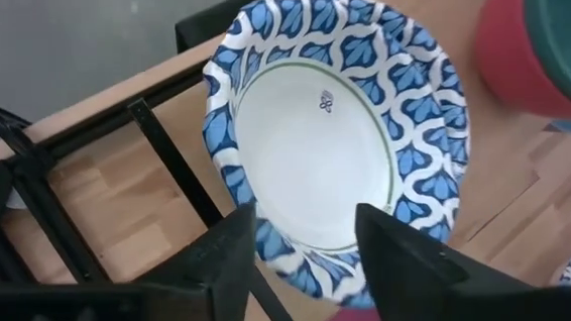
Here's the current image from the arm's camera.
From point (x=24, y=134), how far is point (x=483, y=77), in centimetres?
About 42.4 cm.

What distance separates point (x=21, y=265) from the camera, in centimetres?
Somewhere near 30.3 cm.

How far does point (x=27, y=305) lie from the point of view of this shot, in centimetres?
The camera is 3.4 cm from point (x=27, y=305).

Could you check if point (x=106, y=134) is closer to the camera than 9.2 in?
No

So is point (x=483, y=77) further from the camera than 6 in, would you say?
Yes

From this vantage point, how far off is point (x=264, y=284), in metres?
Roughly 0.226 m.

